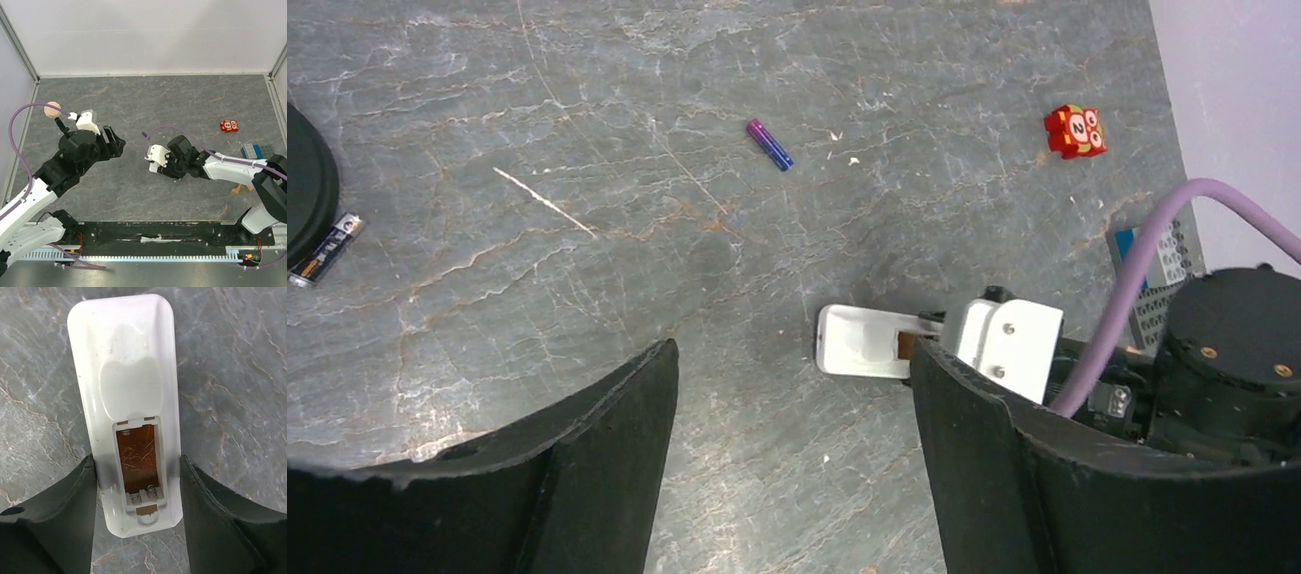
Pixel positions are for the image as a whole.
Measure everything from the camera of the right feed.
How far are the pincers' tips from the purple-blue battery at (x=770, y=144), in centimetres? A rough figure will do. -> 27 cm
